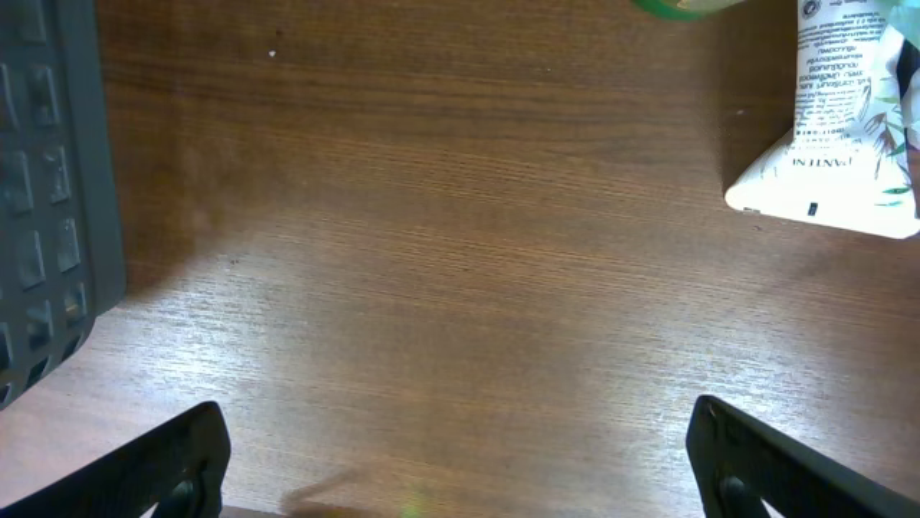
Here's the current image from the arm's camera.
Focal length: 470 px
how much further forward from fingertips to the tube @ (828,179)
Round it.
roughly 13 centimeters
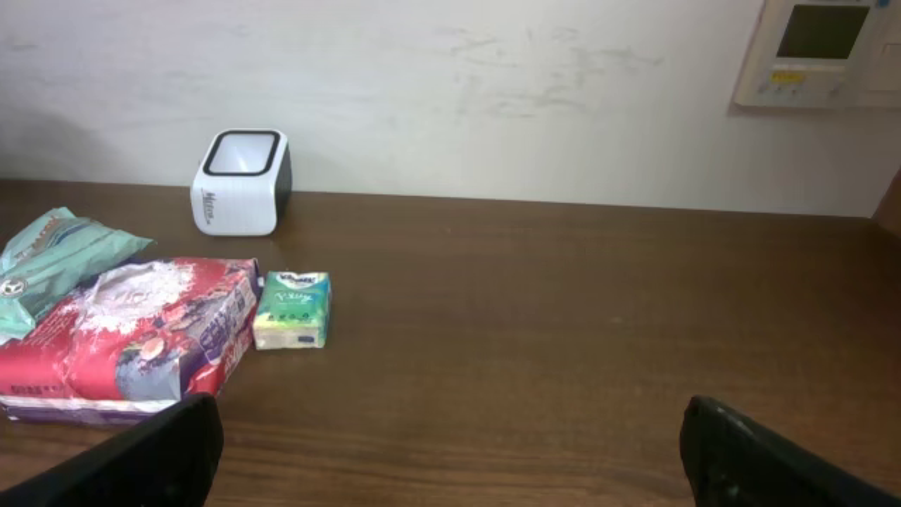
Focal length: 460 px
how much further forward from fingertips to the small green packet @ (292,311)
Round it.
roughly 23 centimeters
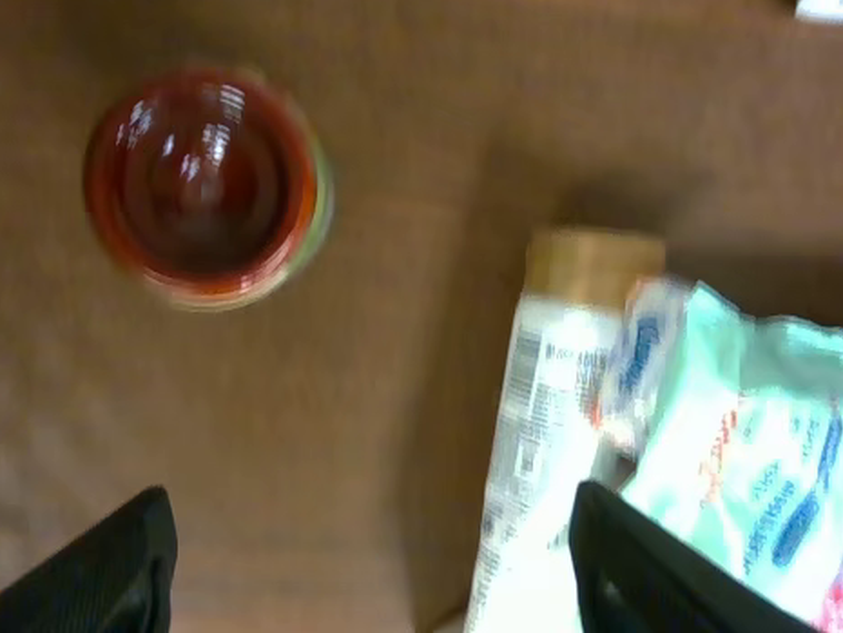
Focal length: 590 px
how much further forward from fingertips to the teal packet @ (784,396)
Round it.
roughly 7 centimeters
